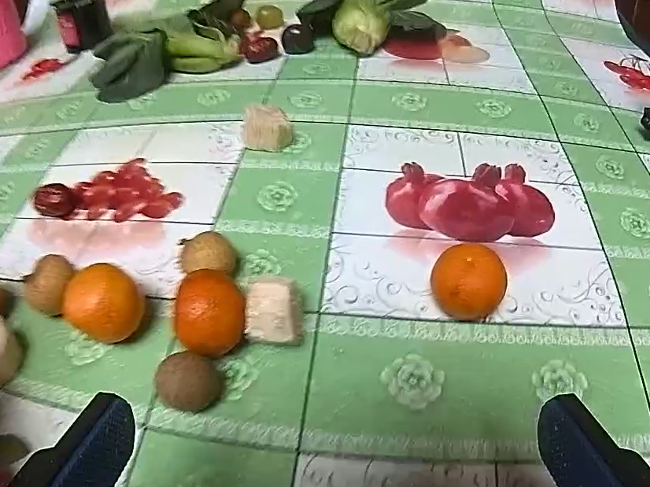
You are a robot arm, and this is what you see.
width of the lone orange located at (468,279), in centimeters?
3
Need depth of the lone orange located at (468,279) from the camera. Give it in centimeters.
18
